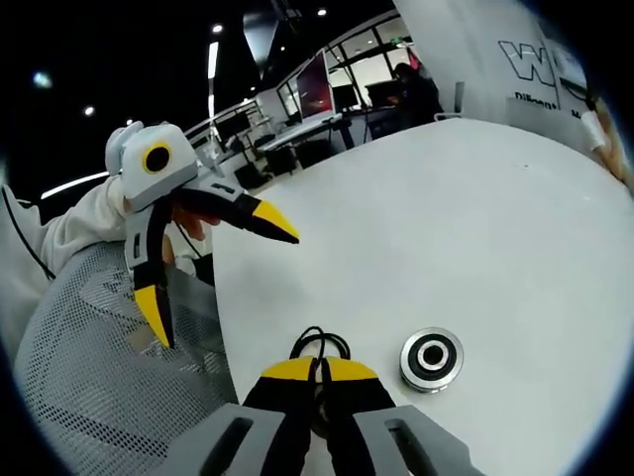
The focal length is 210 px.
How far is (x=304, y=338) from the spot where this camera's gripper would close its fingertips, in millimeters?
41

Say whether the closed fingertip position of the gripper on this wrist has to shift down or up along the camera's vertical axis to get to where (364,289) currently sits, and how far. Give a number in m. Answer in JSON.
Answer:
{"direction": "up", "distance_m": 0.029}

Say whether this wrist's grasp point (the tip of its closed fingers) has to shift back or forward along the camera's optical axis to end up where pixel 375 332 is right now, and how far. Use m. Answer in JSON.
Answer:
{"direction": "forward", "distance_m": 0.022}

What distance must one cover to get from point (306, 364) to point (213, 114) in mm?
5349

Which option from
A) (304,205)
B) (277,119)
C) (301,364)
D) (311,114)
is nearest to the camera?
(301,364)

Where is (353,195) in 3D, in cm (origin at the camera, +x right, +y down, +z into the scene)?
(5.4, -9.1, 32.6)

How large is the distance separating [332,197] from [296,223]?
7.9cm

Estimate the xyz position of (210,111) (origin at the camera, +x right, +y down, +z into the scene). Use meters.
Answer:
(-2.449, -3.166, 3.465)

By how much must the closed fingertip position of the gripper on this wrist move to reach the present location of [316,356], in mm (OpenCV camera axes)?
(-6, 19, 23)

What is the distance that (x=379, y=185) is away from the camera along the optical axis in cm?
32.5

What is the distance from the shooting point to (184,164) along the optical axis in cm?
15.0

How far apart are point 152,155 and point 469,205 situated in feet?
1.135

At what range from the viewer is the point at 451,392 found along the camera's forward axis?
9.2cm

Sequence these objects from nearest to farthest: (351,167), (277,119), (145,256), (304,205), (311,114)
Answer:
(145,256) < (304,205) < (351,167) < (311,114) < (277,119)

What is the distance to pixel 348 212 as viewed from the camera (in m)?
0.292

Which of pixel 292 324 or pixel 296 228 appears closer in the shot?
pixel 292 324

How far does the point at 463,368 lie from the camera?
100 mm

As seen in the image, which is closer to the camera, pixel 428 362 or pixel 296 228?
pixel 428 362

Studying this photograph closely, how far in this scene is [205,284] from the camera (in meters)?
0.271

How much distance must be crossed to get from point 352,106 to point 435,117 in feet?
3.793

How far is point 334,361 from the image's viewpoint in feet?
0.314

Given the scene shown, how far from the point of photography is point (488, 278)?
0.139m

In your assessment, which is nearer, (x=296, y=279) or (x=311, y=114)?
(x=296, y=279)

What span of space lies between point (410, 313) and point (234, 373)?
0.523 feet

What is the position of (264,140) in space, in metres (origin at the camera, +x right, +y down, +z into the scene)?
(-0.209, -0.429, 0.704)

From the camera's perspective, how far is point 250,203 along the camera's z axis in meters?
0.181
